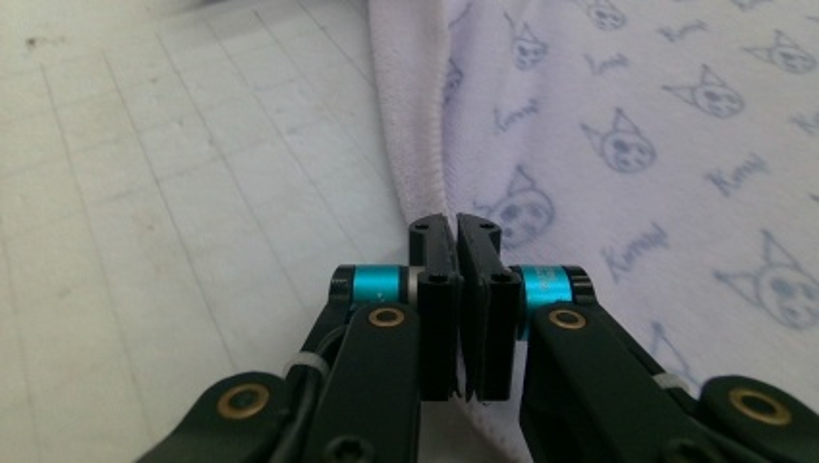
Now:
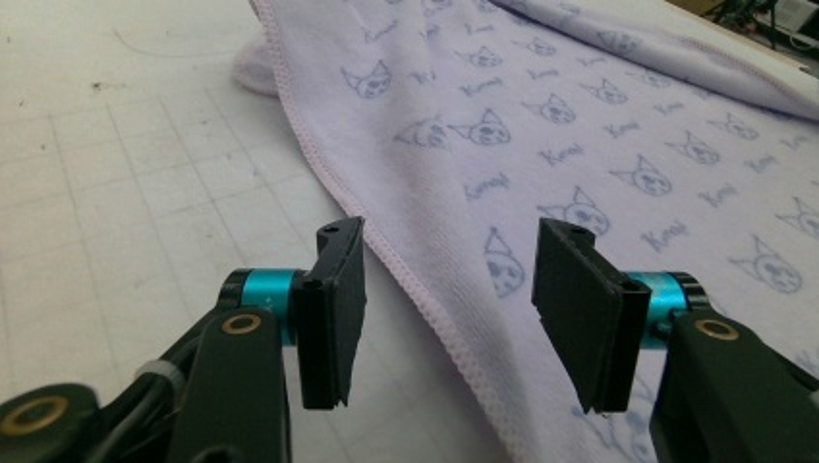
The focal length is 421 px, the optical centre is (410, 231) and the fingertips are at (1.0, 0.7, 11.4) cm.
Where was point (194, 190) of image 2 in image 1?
[136, 168]
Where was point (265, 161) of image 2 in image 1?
[223, 125]
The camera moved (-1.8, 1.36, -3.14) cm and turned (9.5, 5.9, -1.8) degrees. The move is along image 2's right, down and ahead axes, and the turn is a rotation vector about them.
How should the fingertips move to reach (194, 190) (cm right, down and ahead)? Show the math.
Same point in image 1: (136, 168)
Lens distortion: small
Corrected for the turn = (136, 168) rotated by (-9.5, -5.9, 1.8) degrees = (75, 226)
Disparity in x = 75 - 194 = -119 px
Pixels from centre = 75 - 410 = -335 px
Depth = (focal length × move right - pixels from centre × move ahead) / disparity = (421 × (-1.8) - (-335) × (-3.14)) / (-119) = (-757.8 - 1051.9) / (-119) = -1809.7 / (-119) = 15.2 cm
Right of the camera = (x - centre x) × depth / focal length = (194 - 410) × 15.2 / 421 = -7.8 cm
Down from the camera = (y - centre y) × depth / focal length = (190 - 231) × 15.2 / 421 = -1.5 cm
From the fingertips = (right, down, depth) - fingertips = (-7.8, -1.5, 15.2) - (1.0, 0.7, 11.4) = (-8.8, -2.2, 3.8) cm
If I closed now, would that point be between the fingertips? no
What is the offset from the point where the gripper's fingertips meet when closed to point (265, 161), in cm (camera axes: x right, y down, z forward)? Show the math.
Same point in image 1: (223, 125)
Lens distortion: small
Corrected for the turn = (223, 125) rotated by (-9.5, -5.9, 1.8) degrees = (177, 187)
Disparity in x = 177 - 265 = -88 px
Pixels from centre = 177 - 410 = -233 px
Depth = (focal length × move right - pixels from centre × move ahead) / disparity = (421 × (-1.8) - (-233) × (-3.14)) / (-88) = (-757.8 - 731.62) / (-88) = -1489.42 / (-88) = 16.9 cm
Right of the camera = (x - centre x) × depth / focal length = (265 - 410) × 16.9 / 421 = -5.8 cm
Down from the camera = (y - centre y) × depth / focal length = (161 - 231) × 16.9 / 421 = -2.8 cm
From the fingertips = (right, down, depth) - fingertips = (-5.8, -2.8, 16.9) - (1.0, 0.7, 11.4) = (-6.8, -3.5, 5.5) cm
If I closed now, would that point be between the fingertips? no
